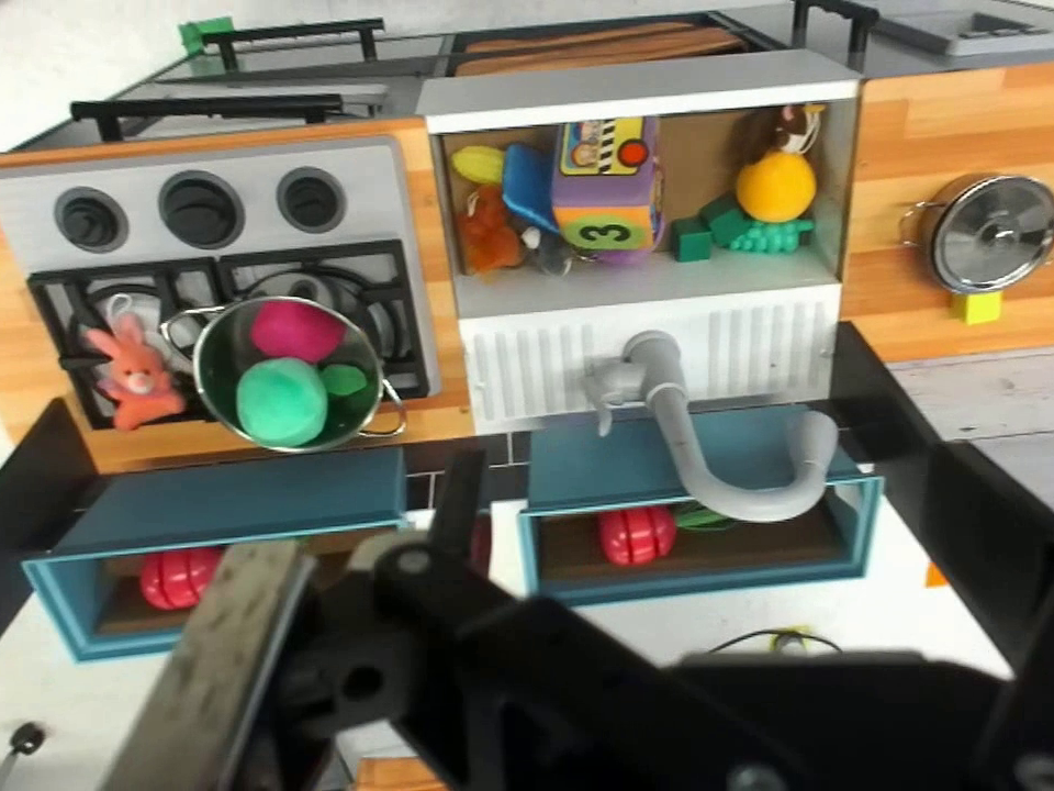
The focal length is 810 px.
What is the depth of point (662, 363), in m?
0.62
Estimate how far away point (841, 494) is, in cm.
59.9
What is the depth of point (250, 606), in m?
0.10
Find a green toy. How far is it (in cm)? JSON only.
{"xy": [282, 401], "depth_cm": 55.5}
